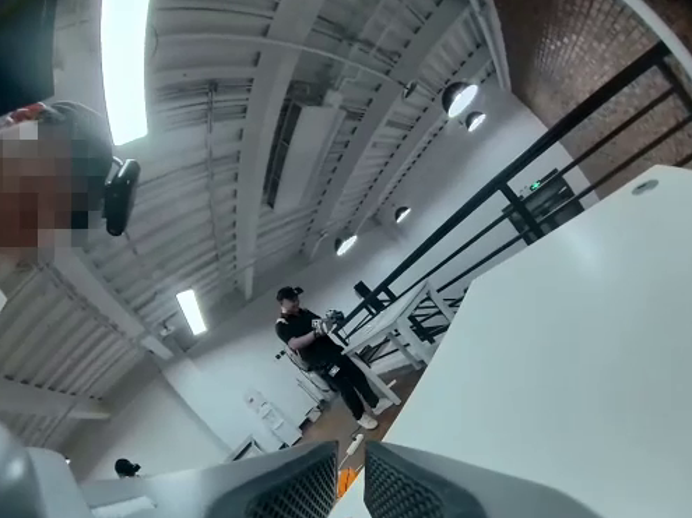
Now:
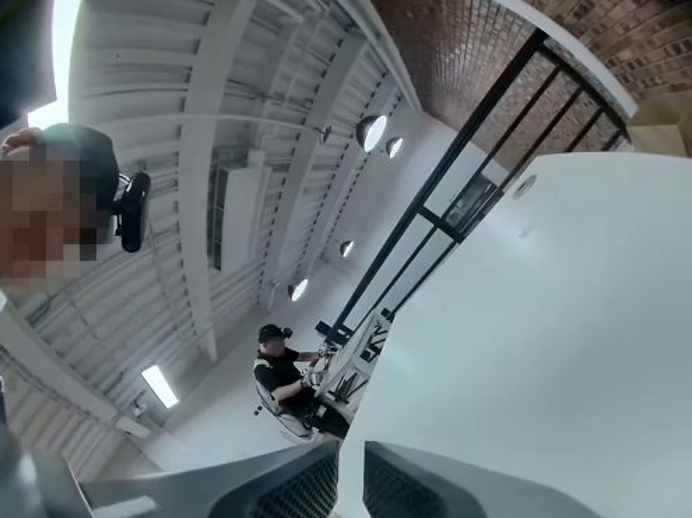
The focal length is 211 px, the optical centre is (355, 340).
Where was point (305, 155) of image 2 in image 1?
[382, 108]
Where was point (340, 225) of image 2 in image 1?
[400, 189]
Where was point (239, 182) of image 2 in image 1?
[310, 120]
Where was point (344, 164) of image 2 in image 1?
[419, 126]
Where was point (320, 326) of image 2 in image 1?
[360, 286]
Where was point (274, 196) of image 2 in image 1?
[341, 143]
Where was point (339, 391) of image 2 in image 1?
[363, 354]
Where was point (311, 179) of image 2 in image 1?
[382, 134]
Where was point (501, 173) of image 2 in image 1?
[581, 182]
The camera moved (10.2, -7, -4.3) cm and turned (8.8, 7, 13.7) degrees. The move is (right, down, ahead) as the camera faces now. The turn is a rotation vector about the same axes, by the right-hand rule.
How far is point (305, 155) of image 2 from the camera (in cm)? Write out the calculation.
In image 1: (382, 108)
Lens distortion: too large to triangulate
Estimated depth ≈ 229.2 cm
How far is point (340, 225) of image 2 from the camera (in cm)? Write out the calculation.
In image 1: (400, 189)
Lens distortion: too large to triangulate
Estimated depth ≈ 530.3 cm
